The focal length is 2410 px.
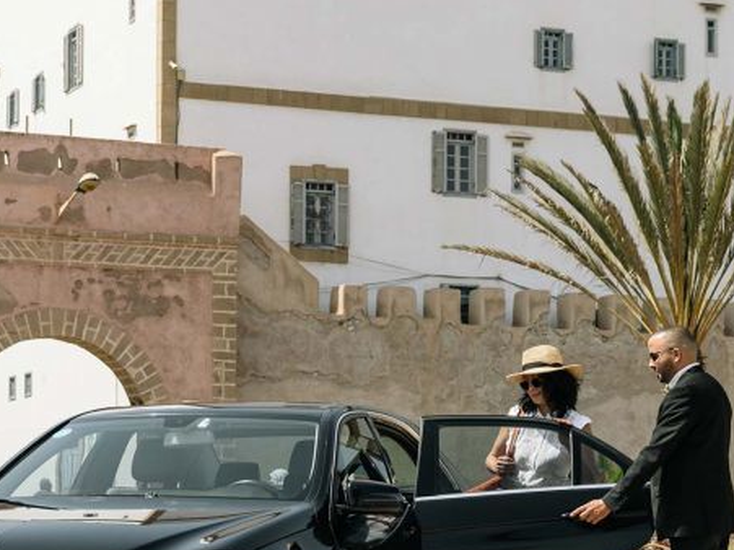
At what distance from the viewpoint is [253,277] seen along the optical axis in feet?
107

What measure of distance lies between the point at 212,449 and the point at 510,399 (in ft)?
84.0

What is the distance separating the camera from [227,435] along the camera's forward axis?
1112 cm

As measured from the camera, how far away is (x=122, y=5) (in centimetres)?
3992

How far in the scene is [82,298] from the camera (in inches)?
1206

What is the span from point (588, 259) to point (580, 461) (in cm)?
2297

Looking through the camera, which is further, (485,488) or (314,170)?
(314,170)

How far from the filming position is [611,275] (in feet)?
116

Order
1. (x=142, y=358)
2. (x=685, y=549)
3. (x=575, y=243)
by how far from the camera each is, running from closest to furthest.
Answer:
(x=685, y=549) < (x=142, y=358) < (x=575, y=243)

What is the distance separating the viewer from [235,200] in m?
31.7

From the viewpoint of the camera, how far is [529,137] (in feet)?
133

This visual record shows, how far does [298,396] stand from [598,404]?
16.9ft

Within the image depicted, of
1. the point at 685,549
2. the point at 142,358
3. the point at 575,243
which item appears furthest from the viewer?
the point at 575,243

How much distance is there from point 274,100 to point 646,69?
6.99 meters

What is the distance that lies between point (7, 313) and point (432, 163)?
1127 cm

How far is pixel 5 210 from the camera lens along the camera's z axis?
30.2 metres

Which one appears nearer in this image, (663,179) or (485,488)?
(485,488)

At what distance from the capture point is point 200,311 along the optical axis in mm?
31547

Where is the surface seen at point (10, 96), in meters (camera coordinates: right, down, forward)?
(-6.84, -3.43, 46.81)

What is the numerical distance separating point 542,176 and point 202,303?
17.8 feet

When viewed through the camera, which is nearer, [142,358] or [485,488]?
[485,488]

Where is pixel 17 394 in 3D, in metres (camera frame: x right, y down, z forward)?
(-6.32, 2.16, 44.31)

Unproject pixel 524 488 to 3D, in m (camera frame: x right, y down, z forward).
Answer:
(0.75, 1.02, 11.48)
